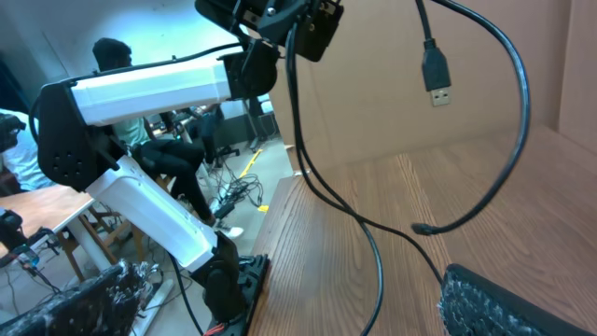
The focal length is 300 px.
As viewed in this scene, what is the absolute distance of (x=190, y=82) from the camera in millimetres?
374

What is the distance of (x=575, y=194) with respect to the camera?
61.6 cm

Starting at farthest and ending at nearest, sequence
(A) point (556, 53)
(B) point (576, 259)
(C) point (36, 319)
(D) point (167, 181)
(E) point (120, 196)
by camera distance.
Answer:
(D) point (167, 181) > (A) point (556, 53) > (B) point (576, 259) > (E) point (120, 196) > (C) point (36, 319)

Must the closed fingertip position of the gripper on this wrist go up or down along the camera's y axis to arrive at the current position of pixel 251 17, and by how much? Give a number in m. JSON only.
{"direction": "up", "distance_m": 0.192}

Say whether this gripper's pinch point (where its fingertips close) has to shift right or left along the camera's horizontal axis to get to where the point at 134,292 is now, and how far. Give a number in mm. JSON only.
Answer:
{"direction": "left", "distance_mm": 47}

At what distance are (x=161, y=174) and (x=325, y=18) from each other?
6.332 feet

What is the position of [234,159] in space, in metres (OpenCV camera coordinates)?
(-0.807, -0.097, 3.998)

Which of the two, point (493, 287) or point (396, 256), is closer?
point (493, 287)

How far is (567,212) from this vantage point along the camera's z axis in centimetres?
58.1

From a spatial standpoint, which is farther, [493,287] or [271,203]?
[271,203]

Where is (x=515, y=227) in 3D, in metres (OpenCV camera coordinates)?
(0.427, 0.118, 0.583)

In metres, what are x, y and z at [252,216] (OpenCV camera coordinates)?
(-0.377, 0.430, 2.628)

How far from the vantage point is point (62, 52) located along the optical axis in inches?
132.10

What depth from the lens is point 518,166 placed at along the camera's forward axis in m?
0.754

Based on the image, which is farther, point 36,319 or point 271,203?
point 271,203

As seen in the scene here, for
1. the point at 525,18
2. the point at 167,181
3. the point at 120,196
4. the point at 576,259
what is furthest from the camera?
the point at 167,181

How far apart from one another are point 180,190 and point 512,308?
7.372ft

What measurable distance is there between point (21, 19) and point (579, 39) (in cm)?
456.2

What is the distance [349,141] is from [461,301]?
90.2 centimetres

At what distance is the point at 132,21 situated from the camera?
10.546 ft

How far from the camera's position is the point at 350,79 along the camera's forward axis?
0.882 metres

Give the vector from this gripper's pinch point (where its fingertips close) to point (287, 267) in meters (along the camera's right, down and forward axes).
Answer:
(-0.017, 0.184, 0.561)

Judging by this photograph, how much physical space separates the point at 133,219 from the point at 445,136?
878 millimetres

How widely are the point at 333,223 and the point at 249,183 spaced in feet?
8.234

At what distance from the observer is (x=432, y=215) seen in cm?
67.9

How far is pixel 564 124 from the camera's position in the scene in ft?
2.282

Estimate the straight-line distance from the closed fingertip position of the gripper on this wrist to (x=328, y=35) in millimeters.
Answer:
309
